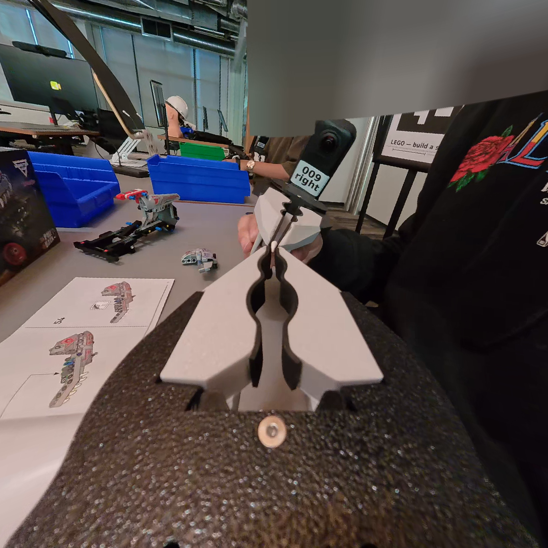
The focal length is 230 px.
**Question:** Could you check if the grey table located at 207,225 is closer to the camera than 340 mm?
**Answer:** nope

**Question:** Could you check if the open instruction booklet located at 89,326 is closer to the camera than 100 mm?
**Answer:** nope

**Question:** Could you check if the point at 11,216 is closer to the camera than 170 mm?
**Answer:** nope

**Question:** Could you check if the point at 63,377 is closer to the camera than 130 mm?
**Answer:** nope

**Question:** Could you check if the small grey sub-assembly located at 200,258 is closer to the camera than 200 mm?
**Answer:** nope

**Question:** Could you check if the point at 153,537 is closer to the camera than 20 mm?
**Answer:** nope

